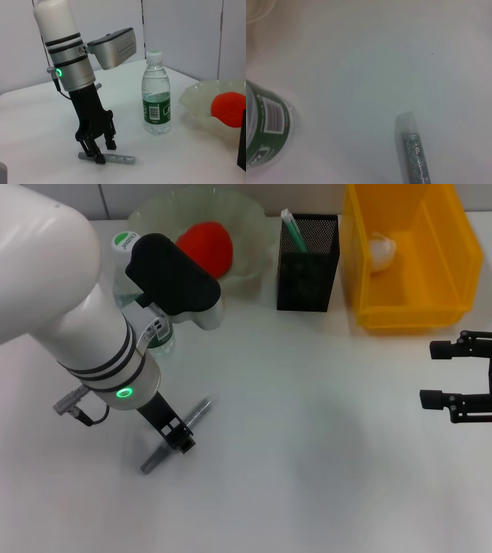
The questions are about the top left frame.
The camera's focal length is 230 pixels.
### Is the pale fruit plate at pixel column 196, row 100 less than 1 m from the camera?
yes

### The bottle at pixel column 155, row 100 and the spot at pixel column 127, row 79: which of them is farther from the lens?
It's the spot at pixel column 127, row 79.

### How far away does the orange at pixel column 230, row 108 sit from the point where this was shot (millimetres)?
483 mm, roughly.

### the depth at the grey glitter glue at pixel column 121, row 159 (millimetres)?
437 mm, roughly.

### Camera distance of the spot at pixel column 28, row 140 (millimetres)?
Roughly 545 mm.

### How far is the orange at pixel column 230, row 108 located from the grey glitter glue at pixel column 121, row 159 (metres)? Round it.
My estimate is 0.25 m.

